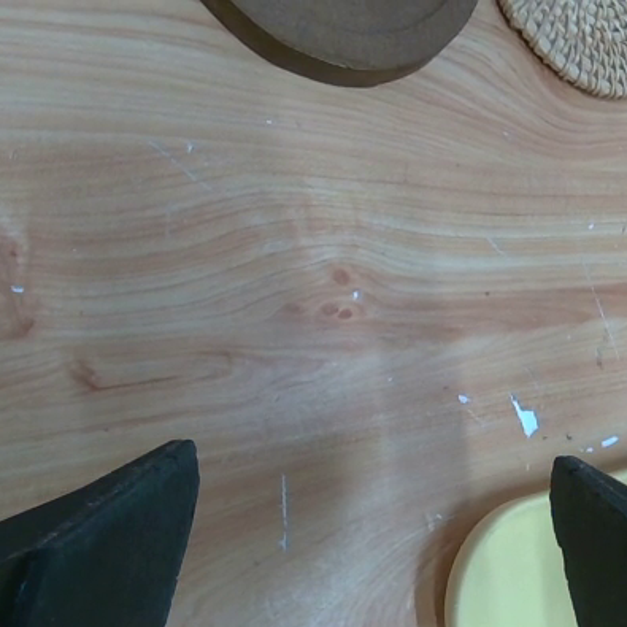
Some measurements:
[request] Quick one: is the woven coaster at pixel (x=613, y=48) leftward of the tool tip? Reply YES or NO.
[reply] NO
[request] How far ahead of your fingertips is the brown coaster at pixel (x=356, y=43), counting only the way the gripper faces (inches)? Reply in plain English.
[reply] Along where the gripper points, the separation between its tips and the brown coaster at pixel (x=356, y=43) is 5 in.
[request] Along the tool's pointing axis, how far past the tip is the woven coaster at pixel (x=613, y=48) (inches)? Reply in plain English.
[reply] The axial distance from the jaws to the woven coaster at pixel (x=613, y=48) is 7 in.
